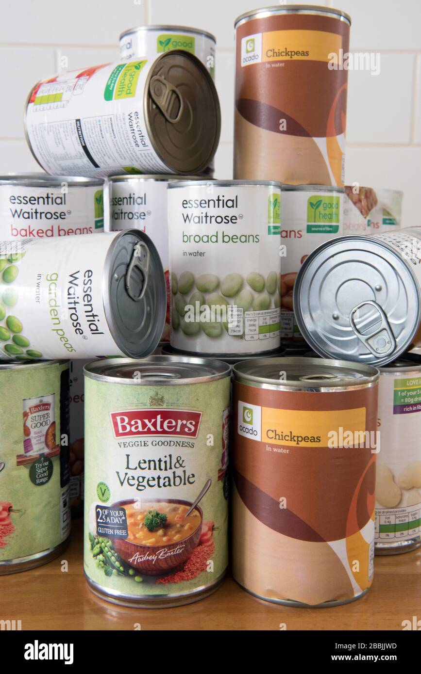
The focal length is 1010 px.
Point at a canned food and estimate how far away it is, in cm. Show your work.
Location: (155, 479)
Endpoints: (153, 606), (159, 356)
Size in the image = √((159 − 153)² + (606 − 356)²) = 250 px
Physical size ≈ 12.4 cm
Distance = focal length × physical size ÷ size in the image = 1010 × 12.4 ÷ 250 = 50.1 cm
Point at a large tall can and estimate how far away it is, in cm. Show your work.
Location: (291, 93)
Endpoints: (289, 183), (294, 5)
Size in the image = √((294 − 289)² + (183 − 5)²) = 178 px
Physical size ≈ 10.7 cm
Distance = focal length × physical size ÷ size in the image = 1010 × 10.7 ÷ 178 = 60.7 cm
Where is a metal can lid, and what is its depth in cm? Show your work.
Location: (304, 373)
Endpoints: (233, 372), (378, 375)
Size in the image = √((378 − 233)² + (375 − 372)²) = 145 px
Physical size ≈ 7.7 cm
Distance = focal length × physical size ÷ size in the image = 1010 × 7.7 ÷ 145 = 53.6 cm
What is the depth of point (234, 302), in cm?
55.1
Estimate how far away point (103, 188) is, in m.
0.589
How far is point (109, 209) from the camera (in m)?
0.598
